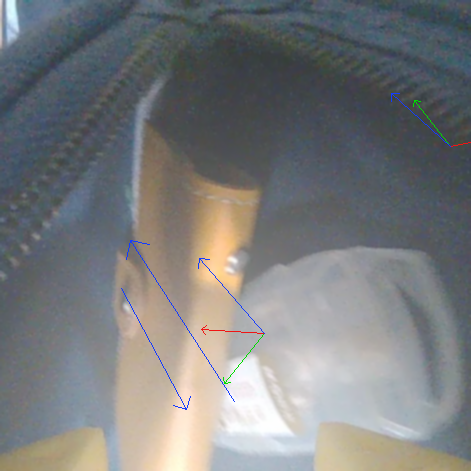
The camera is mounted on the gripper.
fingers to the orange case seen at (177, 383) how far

1.1 inches

